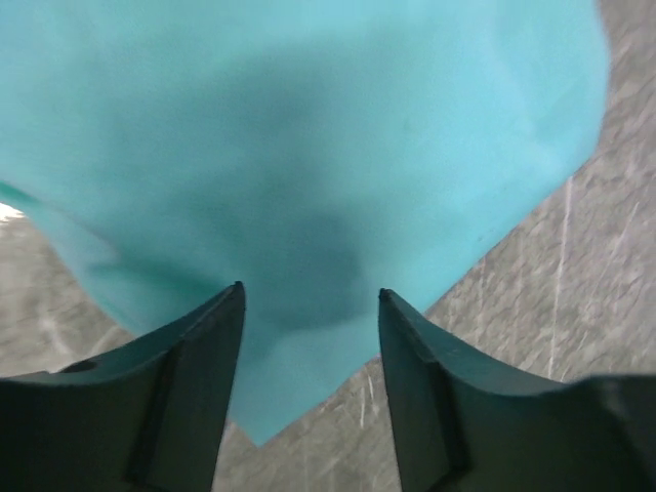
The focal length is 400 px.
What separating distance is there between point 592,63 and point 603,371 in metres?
0.245

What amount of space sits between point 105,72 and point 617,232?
33.9 cm

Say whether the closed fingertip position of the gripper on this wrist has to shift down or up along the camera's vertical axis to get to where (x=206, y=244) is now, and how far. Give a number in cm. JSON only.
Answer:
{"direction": "up", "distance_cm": 1.9}

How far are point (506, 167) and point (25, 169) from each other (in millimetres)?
194

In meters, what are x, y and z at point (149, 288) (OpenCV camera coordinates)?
(-0.065, 0.015, 0.147)

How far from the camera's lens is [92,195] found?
0.437ft

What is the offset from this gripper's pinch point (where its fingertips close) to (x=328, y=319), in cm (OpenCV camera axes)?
(0.7, 1.3, 2.8)

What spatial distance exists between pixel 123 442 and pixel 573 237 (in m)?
0.297

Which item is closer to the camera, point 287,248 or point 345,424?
point 287,248

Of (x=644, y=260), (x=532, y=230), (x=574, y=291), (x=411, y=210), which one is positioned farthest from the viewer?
(x=644, y=260)

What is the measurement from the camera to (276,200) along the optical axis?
15.6 centimetres

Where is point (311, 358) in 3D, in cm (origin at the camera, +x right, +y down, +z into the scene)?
(-0.7, 4.9, 18.0)

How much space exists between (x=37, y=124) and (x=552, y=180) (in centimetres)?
22.8

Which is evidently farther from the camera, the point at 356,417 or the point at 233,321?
the point at 356,417

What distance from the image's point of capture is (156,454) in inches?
2.97

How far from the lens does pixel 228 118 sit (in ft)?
0.471

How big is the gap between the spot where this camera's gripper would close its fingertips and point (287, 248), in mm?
24

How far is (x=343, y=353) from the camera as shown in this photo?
0.609ft

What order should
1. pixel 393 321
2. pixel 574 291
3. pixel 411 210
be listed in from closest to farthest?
1. pixel 393 321
2. pixel 411 210
3. pixel 574 291

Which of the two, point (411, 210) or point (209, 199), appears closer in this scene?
point (209, 199)

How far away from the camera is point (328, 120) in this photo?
0.515 ft

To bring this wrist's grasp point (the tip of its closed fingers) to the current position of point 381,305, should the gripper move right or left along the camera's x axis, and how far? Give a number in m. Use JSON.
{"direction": "right", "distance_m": 0.026}

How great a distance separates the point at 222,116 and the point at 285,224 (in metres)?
0.046

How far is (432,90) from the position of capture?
169 millimetres

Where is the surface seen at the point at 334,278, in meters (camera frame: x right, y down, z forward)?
(0.003, 0.013, 0.173)

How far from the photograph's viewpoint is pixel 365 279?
0.179m

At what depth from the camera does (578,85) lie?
199 mm
